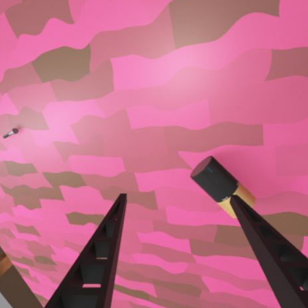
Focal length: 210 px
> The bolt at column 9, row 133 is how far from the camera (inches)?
Approximately 10.7 inches.
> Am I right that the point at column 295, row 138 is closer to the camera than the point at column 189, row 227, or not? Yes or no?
Yes.
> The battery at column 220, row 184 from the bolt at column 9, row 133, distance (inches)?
Approximately 10.6 inches.
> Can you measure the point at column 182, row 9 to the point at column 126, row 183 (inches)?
Approximately 6.8 inches.
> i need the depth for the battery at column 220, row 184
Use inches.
Approximately 6.5 inches.
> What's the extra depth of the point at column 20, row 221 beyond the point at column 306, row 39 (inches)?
Approximately 10.5 inches.
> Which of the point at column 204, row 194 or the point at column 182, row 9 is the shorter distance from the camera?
The point at column 182, row 9.
